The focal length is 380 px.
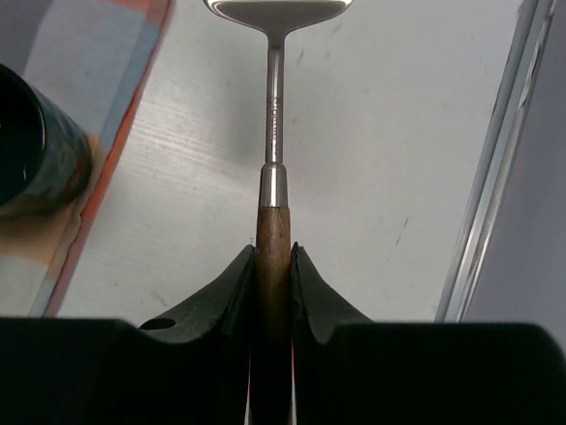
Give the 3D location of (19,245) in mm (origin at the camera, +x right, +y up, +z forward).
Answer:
(-192, -24, 278)

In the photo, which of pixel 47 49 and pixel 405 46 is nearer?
pixel 47 49

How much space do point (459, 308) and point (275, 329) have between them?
300 mm

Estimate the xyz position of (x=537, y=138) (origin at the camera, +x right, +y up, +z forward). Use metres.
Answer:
(0.253, 0.074, 0.368)

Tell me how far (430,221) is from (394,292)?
0.236 feet

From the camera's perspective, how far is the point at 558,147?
0.341m

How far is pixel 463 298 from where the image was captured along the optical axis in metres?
0.354

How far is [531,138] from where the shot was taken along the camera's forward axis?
14.55 inches

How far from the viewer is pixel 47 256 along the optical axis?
28.0 centimetres

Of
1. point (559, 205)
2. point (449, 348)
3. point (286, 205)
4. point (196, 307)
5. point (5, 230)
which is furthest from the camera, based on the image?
point (559, 205)

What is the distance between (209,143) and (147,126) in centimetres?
5.0

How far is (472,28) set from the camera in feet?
1.156

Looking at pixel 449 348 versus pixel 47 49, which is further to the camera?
pixel 47 49

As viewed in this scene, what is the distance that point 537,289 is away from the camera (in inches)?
12.32

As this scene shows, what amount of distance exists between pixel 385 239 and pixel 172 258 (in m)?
0.180

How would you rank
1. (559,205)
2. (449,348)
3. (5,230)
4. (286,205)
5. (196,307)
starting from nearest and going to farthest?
(449,348) → (196,307) → (286,205) → (5,230) → (559,205)

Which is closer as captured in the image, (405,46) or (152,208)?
(152,208)

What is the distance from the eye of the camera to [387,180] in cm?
33.4

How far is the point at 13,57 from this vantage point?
284 mm

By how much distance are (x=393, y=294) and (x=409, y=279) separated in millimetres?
20

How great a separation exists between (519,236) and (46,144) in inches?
15.22

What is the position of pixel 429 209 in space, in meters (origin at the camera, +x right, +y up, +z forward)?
(0.133, 0.003, 0.341)

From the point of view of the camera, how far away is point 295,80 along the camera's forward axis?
0.323 meters
